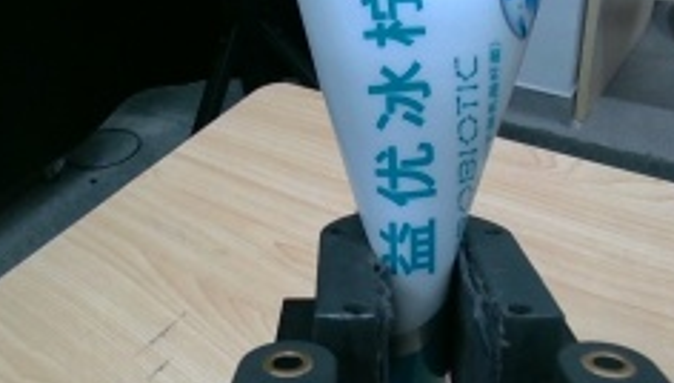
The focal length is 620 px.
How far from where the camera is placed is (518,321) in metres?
0.073

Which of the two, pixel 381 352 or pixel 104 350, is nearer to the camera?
pixel 381 352

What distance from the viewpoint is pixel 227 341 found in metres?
0.378

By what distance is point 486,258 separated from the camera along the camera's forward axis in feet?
0.288

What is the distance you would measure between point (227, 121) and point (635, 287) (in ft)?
1.237

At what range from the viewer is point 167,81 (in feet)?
5.863

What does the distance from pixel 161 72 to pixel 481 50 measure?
179.6cm

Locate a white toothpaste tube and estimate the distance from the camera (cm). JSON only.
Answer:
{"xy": [424, 55], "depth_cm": 7.5}

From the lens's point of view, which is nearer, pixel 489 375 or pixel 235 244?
pixel 489 375

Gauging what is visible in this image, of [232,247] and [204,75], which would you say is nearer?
[232,247]

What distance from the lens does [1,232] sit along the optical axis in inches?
59.13

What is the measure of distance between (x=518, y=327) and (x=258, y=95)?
0.562 m

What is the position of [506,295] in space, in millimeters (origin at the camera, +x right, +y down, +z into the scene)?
(22, 13, 78)

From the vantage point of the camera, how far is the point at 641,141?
1.447 m

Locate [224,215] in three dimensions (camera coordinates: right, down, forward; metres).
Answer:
(-0.085, 0.019, 0.476)

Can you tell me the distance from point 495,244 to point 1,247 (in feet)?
5.213

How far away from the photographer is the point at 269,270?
422mm

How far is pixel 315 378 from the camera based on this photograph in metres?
0.067
